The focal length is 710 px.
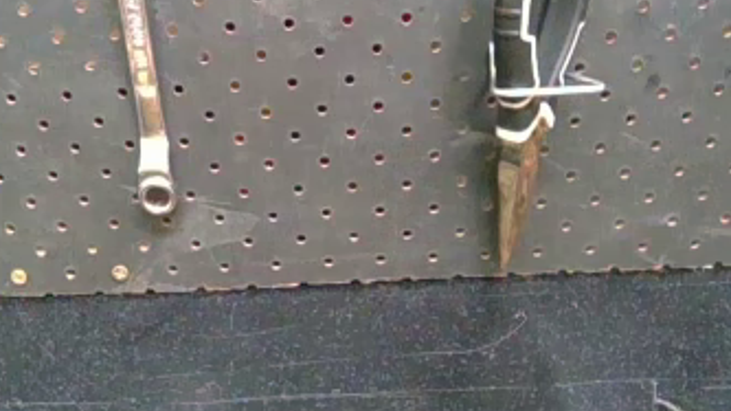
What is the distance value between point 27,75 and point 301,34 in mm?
126

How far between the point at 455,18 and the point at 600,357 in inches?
6.28

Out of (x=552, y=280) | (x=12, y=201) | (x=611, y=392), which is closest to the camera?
(x=611, y=392)

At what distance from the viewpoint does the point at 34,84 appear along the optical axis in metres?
0.309

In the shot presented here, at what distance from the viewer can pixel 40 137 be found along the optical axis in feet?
1.044

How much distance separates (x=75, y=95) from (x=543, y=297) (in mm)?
241

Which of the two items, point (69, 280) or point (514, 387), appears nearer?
point (514, 387)

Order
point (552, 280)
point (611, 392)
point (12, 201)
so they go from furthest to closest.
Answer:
point (552, 280)
point (12, 201)
point (611, 392)

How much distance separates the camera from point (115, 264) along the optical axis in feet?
1.140

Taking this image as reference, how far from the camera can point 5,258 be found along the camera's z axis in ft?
1.115

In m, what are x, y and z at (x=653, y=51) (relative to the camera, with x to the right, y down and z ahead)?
(0.127, -0.069, 0.331)

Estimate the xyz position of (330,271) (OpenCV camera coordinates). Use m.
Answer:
(-0.018, 0.033, 0.360)

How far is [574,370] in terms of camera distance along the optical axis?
314 millimetres

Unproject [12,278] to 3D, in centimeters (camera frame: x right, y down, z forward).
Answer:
(-17.9, 3.7, 34.5)

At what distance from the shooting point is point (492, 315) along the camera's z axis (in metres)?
0.346

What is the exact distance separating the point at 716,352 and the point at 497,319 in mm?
92

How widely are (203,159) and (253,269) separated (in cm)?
6.3

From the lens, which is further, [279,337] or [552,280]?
[552,280]

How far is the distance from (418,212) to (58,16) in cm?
18.9

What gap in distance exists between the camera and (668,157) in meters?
0.353

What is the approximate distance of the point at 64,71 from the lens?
12.12 inches

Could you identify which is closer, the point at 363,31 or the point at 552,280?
the point at 363,31

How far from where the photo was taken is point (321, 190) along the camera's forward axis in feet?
1.124
